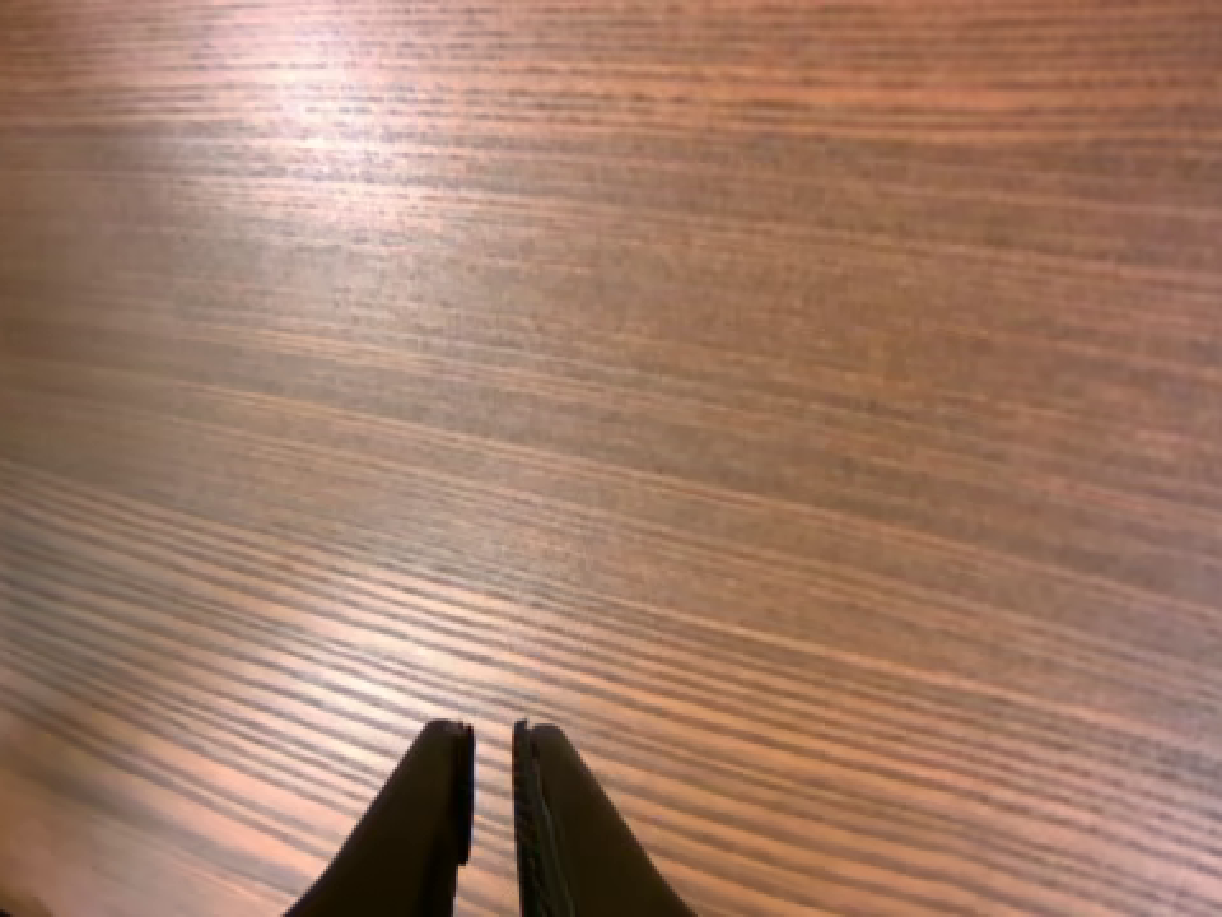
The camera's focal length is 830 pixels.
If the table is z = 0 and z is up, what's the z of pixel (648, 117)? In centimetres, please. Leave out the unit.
0.0

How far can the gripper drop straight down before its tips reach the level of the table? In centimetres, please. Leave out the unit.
12.8

